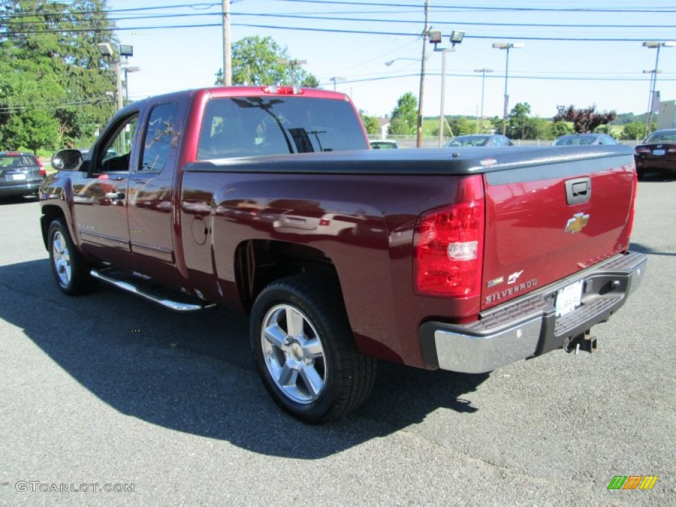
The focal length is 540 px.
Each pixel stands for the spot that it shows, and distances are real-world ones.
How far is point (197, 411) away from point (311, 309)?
3.58 ft

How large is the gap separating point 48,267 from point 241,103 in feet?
15.6

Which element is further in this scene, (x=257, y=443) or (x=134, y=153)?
(x=134, y=153)

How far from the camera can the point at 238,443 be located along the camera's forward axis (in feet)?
9.80

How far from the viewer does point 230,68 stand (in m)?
17.3

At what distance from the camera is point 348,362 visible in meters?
2.88

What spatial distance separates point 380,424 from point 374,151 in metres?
1.83

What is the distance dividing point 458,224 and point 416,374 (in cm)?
181

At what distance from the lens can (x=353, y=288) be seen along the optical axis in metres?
2.68

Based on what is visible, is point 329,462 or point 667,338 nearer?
point 329,462

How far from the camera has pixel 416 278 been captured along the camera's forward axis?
7.86 ft

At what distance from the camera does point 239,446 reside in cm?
297

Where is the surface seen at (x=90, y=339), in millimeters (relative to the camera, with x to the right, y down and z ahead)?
(-2095, 730, 4582)

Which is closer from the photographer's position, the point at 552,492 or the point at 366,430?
the point at 552,492

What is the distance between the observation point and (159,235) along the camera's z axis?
4035mm

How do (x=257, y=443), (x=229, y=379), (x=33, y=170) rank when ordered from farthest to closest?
(x=33, y=170), (x=229, y=379), (x=257, y=443)

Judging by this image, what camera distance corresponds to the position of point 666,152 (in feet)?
53.2

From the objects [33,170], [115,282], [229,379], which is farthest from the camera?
[33,170]

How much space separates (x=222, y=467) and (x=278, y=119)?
2.73 meters

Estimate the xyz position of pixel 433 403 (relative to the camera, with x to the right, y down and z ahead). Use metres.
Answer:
(0.60, 0.94, 3.38)

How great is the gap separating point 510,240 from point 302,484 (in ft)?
5.04

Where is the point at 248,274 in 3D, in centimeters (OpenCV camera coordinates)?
(-58, 13, 351)

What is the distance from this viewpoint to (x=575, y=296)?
2988 mm
